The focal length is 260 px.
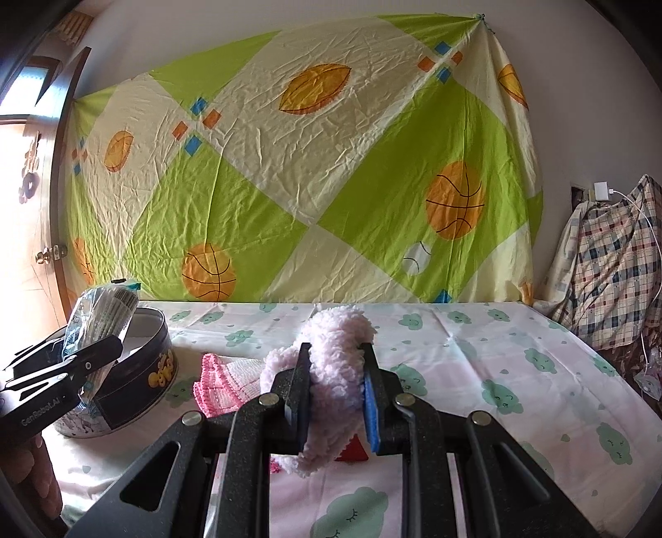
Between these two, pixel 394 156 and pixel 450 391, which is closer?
pixel 450 391

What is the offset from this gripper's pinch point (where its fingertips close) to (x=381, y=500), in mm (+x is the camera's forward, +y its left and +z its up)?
(2, -33, -118)

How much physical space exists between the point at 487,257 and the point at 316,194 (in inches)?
15.01

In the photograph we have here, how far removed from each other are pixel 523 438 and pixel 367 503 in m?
0.15

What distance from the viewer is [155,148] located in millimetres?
438

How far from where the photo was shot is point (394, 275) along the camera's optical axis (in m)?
0.52

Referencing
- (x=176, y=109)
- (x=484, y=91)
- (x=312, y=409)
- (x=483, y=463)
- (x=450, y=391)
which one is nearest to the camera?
(x=483, y=463)

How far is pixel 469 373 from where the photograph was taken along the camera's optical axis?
27.1 centimetres

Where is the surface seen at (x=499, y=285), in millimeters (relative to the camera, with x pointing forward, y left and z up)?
(483, -369, 0)

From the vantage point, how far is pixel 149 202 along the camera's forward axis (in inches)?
18.77

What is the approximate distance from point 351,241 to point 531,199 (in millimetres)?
414

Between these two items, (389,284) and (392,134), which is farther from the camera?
(389,284)

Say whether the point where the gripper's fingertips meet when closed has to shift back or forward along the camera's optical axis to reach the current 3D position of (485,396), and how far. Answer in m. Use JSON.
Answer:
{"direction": "forward", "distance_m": 0.095}

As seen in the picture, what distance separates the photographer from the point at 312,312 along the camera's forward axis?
0.49 meters

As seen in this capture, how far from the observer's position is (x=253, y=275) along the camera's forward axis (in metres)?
0.53

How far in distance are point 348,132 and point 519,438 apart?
531mm

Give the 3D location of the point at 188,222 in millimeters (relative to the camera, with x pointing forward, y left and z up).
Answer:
(487, 323, 139)

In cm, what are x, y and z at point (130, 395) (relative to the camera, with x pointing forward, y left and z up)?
(18.9, 22.0, -11.9)

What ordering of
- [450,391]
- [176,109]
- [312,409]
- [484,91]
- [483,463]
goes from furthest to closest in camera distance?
[176,109], [484,91], [450,391], [312,409], [483,463]

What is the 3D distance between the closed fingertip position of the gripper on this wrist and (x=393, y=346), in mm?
252

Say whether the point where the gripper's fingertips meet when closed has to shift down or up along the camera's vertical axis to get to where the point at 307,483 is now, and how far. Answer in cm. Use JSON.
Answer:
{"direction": "down", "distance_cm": 11.5}

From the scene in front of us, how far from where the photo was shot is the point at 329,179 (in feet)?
1.48

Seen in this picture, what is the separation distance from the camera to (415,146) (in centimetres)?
42.8

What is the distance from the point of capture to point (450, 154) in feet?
1.40

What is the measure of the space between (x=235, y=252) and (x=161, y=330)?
26.9 centimetres

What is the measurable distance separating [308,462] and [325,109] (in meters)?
0.53
